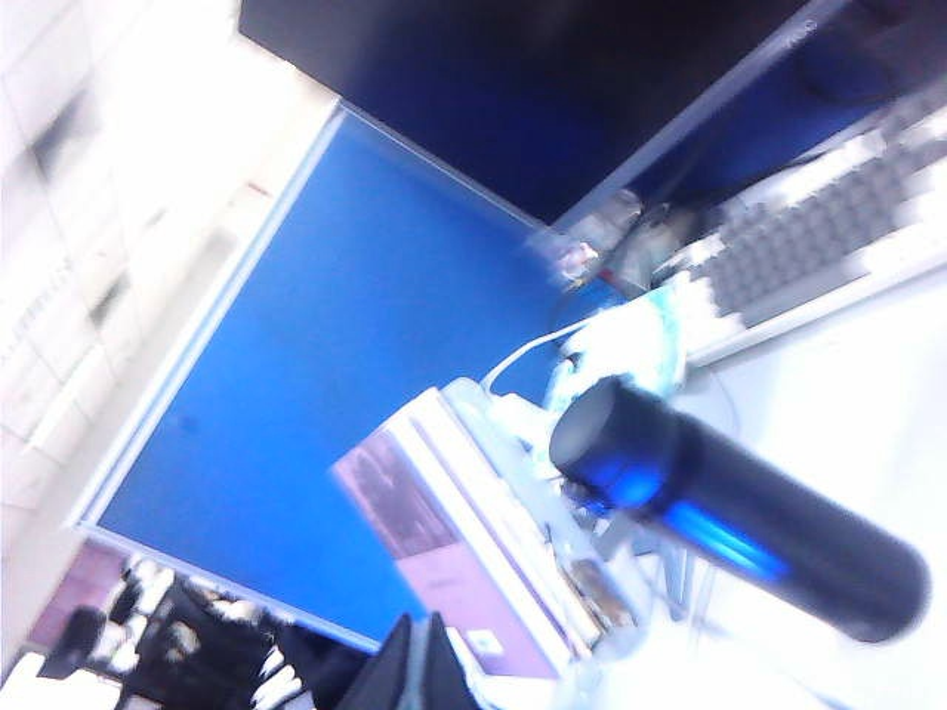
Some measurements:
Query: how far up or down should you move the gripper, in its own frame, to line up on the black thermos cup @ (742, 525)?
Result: down: 17.7 cm
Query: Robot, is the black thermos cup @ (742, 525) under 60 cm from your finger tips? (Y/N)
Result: Y
